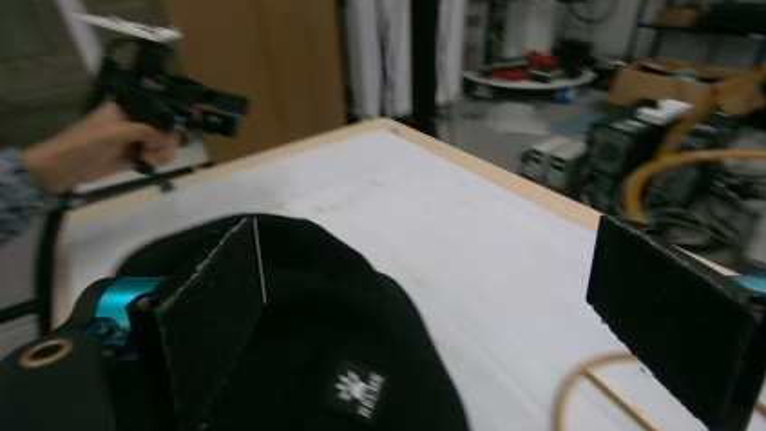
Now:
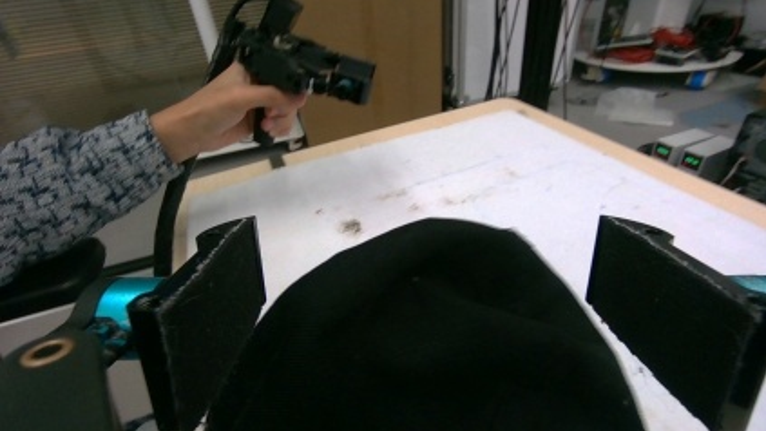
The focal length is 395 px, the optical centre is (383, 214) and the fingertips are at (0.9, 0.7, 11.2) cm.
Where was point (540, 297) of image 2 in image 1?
[326, 262]
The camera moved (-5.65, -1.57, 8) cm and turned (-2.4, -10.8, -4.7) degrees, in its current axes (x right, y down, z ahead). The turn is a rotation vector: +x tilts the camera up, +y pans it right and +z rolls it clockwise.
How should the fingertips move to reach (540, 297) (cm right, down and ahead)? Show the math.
In image 1: (326, 262)
Lens distortion: small
Corrected for the turn = (326, 262) rotated by (2.4, 10.8, 4.7) degrees = (398, 243)
Shift in x = 398 − 540 = -142 px
Pixels from centre = 398 − 383 = 15 px
Depth = (focal length × move right − pixels from centre × move ahead) ÷ shift = (395 × (-5.65) − 15 × 8) ÷ (-142) = (-2231.75 − 120) ÷ (-142) = -2351.75 ÷ (-142) = 16.6 cm
Right of the camera = (x − centre x) × depth ÷ focal length = (540 − 383) × 16.6 ÷ 395 = 6.6 cm
Down from the camera = (y − centre y) × depth ÷ focal length = (297 − 214) × 16.6 ÷ 395 = 3.5 cm
Offset = (right, down, depth) − fingertips = (6.6, 3.5, 16.6) − (0.9, 0.7, 11.2) = (5.7, 2.8, 5.4) cm
Would the fingertips close on that exact spot? no
